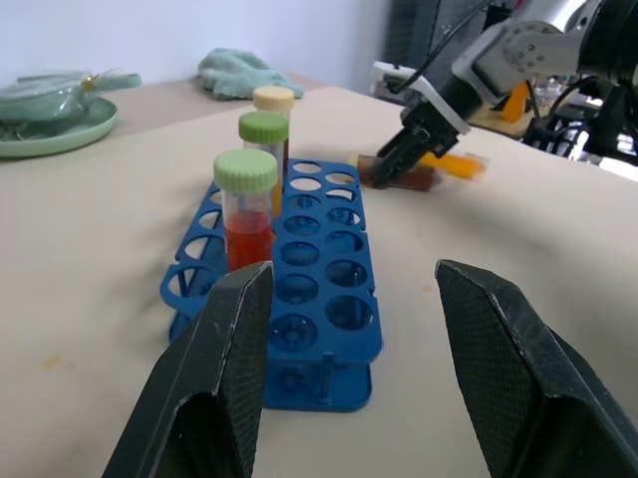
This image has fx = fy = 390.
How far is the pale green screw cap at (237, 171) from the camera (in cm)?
20.1
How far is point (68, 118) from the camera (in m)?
0.477
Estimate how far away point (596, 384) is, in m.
0.061
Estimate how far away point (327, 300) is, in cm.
23.2
